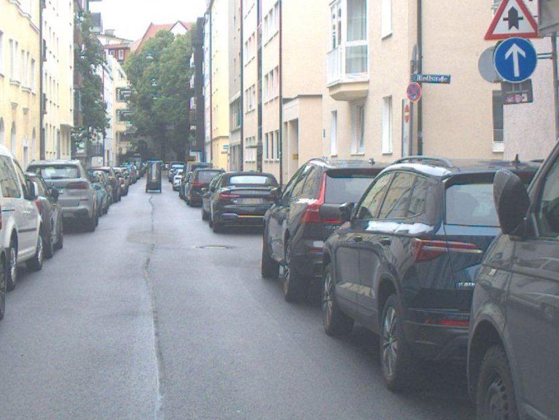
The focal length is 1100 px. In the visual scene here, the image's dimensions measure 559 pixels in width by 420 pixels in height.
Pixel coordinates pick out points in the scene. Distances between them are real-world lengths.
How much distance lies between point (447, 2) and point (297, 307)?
1458cm

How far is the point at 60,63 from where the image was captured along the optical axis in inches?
2755

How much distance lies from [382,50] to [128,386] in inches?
840

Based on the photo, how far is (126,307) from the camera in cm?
1194

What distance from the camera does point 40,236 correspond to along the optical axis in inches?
627

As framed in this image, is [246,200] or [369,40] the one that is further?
[369,40]

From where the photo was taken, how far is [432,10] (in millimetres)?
25391

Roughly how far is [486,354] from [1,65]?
1545 inches

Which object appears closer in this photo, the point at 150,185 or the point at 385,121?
the point at 385,121

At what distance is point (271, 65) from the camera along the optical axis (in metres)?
52.8

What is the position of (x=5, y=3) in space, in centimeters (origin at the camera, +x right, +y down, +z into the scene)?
(-1098, -787, 4318)

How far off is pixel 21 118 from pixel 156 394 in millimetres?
42563

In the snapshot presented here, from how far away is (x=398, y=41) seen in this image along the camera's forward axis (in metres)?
26.4

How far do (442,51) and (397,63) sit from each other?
136 centimetres

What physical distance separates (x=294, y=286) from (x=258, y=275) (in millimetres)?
2910

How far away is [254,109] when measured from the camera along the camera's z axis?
61.4 metres

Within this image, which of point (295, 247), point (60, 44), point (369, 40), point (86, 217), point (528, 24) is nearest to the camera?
point (295, 247)

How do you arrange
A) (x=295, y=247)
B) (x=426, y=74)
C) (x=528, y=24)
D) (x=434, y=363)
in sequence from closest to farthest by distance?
(x=434, y=363) < (x=295, y=247) < (x=528, y=24) < (x=426, y=74)

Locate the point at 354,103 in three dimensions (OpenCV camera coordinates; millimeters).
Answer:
(2161, -2937, 32032)

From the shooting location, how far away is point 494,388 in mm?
5940

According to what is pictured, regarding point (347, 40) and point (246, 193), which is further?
point (347, 40)

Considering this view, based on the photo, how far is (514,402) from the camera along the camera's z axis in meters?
5.60

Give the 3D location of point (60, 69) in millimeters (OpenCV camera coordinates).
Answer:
(-14091, -8602, 69751)
